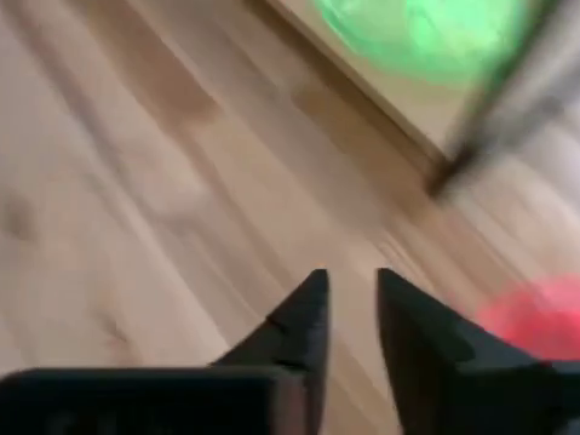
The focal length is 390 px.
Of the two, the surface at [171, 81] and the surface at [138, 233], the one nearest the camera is the surface at [138, 233].
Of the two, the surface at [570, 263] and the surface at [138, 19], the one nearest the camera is the surface at [570, 263].
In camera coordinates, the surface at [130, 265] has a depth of 25.3 centimetres.
